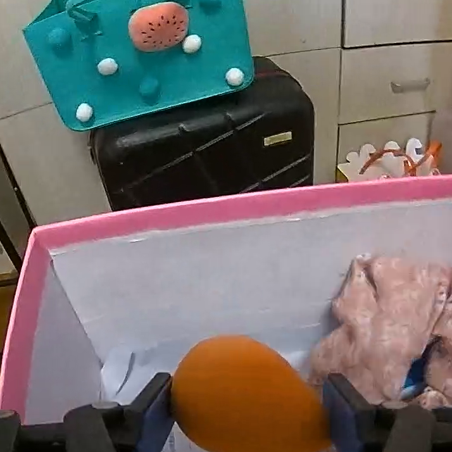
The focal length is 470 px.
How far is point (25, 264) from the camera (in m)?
0.15
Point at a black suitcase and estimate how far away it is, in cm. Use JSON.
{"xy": [247, 140], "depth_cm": 71.2}
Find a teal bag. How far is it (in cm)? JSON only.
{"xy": [149, 38], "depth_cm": 55.3}
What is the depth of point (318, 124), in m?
1.00
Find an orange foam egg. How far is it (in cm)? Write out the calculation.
Position in the image: (240, 401)
Opposite edges: (171, 398), (320, 398)
Size in the image = 320 - 171 = 149 px
True size ≈ 4.5 cm
Depth = focal length * true size / size in the image = 470 * 4.5 / 149 = 14.2 cm
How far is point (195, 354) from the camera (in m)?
0.14
